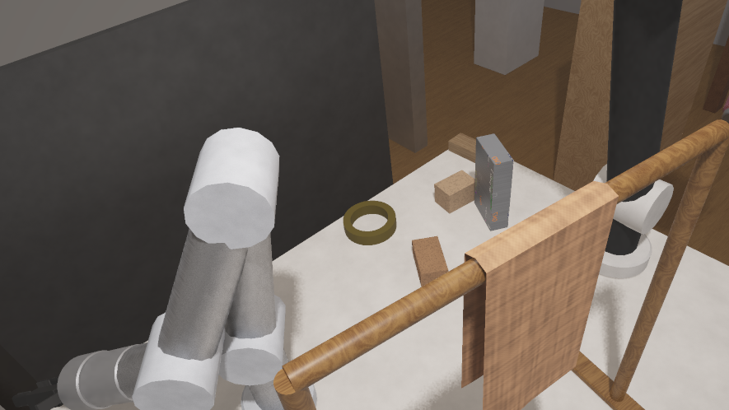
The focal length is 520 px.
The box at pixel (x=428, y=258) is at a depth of 92.7 centimeters.
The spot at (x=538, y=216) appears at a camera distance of 37.1 centimeters.
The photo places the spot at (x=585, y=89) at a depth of 206.5 centimeters.
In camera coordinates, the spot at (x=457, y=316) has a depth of 87.2 centimeters.
